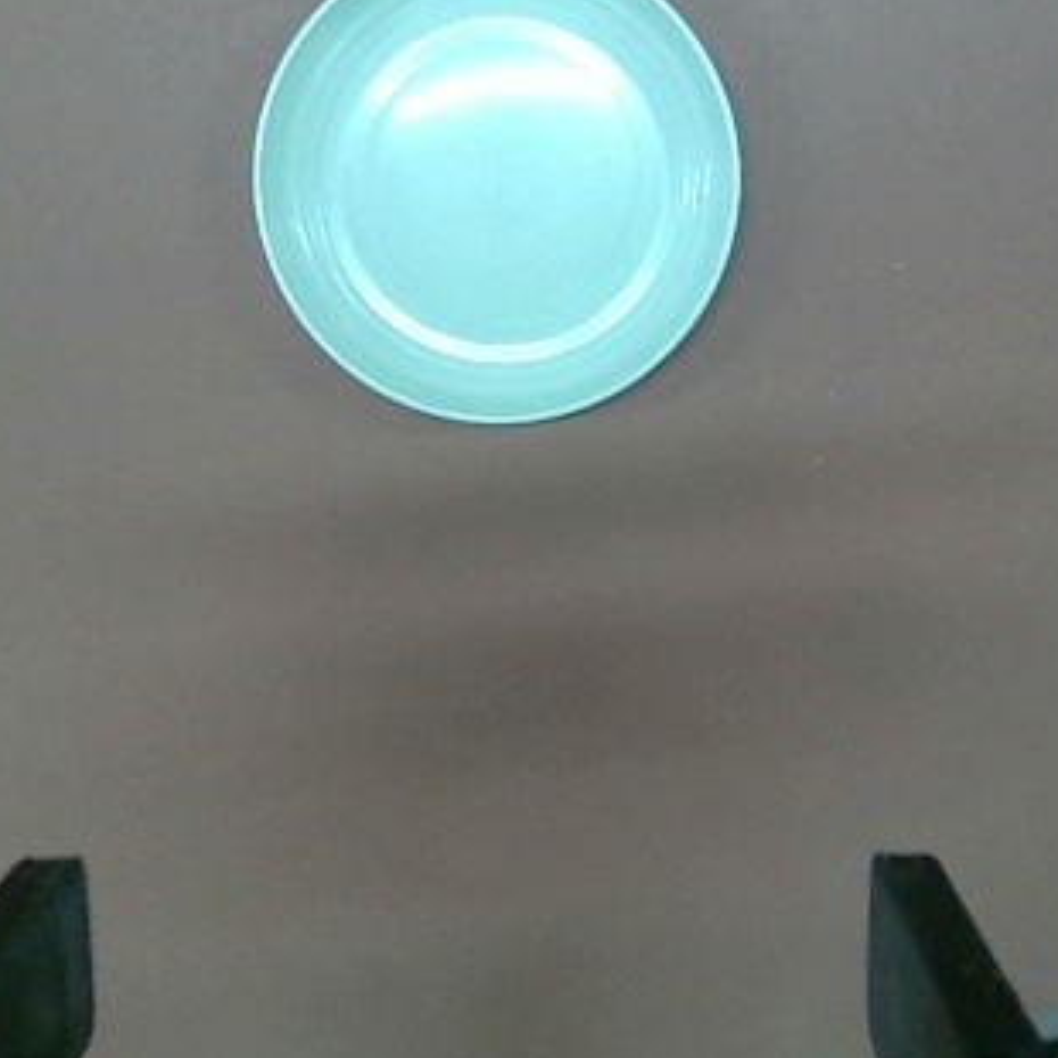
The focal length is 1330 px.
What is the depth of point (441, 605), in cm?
58.7
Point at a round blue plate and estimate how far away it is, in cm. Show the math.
Location: (499, 138)
Edge pixels: (325, 5), (670, 351)
Size in pixels = √((670 − 325)² + (351 − 5)²) = 489 px
Physical size ≈ 19.8 cm
Distance from the camera = focal length × physical size ÷ size in pixels = 1330 × 19.8 ÷ 489 = 53.9 cm
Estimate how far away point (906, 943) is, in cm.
13.3
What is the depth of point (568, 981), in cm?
61.2
